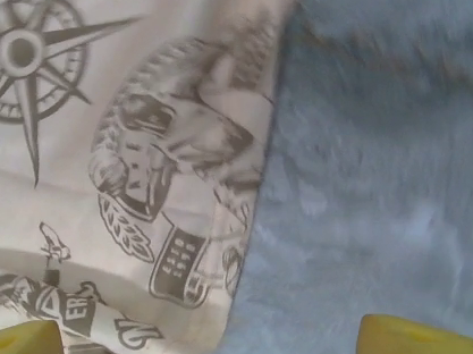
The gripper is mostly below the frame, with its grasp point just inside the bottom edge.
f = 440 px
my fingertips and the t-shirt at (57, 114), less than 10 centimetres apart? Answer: no
